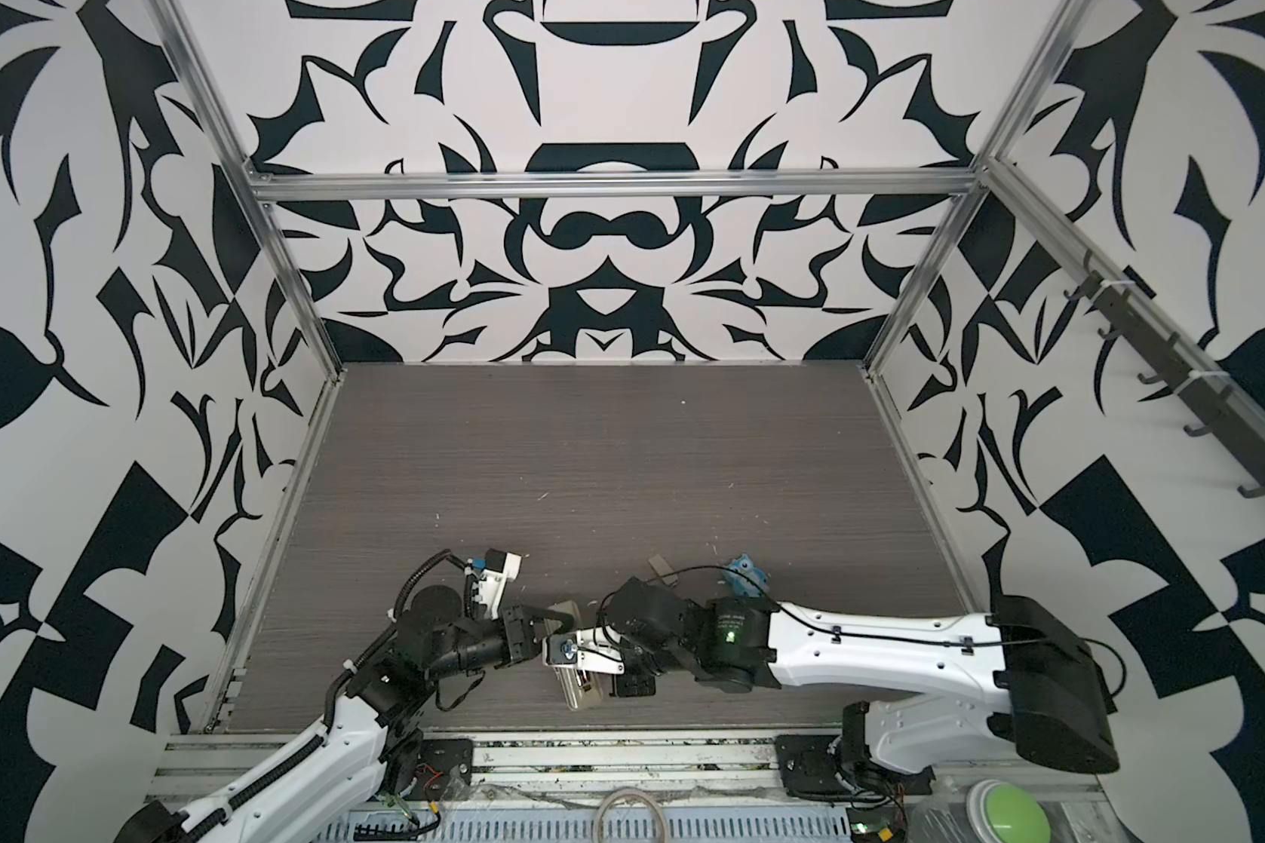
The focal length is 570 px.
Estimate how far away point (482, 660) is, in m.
0.693
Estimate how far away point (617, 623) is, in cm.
56.8
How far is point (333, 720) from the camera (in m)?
0.565
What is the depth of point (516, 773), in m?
0.764
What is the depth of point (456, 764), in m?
0.750
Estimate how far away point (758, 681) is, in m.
0.538
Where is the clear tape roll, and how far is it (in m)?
(665, 835), 0.694 m
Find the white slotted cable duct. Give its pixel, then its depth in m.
(772, 825), 0.721 m
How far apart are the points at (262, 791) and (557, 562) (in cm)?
52.3
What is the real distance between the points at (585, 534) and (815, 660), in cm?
51.5
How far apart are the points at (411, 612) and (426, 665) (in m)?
0.061
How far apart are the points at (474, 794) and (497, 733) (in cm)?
7.6
